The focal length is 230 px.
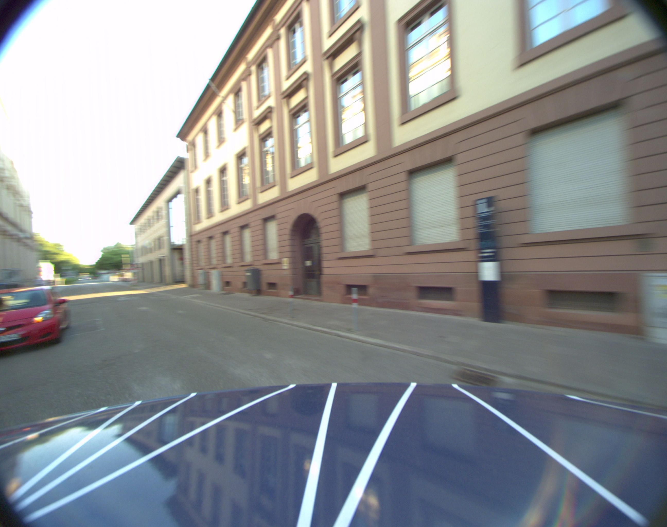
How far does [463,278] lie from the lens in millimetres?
5721

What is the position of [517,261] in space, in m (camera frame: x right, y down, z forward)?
(3.91, -0.09, 5.00)

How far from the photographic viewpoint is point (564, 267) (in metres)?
4.53

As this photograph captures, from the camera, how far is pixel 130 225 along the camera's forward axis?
46750 millimetres

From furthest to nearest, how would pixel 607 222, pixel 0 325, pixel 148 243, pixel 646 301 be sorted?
pixel 148 243, pixel 0 325, pixel 607 222, pixel 646 301

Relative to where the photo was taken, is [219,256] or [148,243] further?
[148,243]

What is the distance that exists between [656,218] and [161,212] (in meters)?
36.1

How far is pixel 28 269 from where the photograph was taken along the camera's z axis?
28.4 meters

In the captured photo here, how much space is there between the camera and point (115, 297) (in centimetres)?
1821

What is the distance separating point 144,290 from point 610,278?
3235cm

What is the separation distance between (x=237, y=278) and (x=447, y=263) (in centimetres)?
1231

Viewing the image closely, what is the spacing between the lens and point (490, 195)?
5.30 meters

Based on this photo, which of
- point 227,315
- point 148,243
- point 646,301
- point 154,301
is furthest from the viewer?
point 148,243

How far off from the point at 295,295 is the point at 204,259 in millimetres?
11685

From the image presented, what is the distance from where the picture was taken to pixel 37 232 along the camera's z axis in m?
35.2

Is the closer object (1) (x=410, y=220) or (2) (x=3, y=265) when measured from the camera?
(1) (x=410, y=220)

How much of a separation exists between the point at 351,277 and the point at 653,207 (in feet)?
21.3

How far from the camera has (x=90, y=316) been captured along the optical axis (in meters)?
10.2

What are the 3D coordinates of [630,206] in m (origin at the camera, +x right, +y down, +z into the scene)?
(5.09, -1.02, 4.03)

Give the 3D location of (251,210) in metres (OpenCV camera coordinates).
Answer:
(-4.56, -3.06, 12.80)

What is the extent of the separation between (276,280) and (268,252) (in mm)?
1832

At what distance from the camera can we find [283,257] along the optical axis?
1103 centimetres
